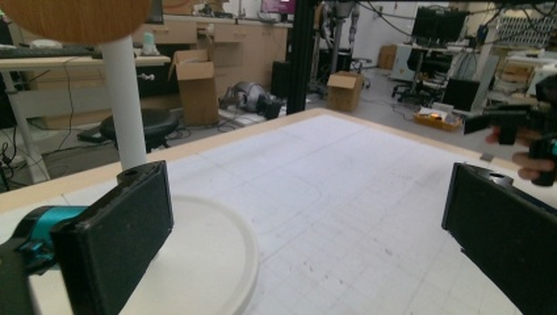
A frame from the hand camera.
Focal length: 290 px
Estimate the camera's range to the pole at pixel [124, 104].
20 cm
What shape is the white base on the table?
Round, like a disc
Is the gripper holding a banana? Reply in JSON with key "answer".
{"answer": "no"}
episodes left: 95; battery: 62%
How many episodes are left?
95 episodes
Are the camera and the surface at [342, 126] more than 90 cm apart? (yes/no)
No
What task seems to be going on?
Operating a gripper over a table
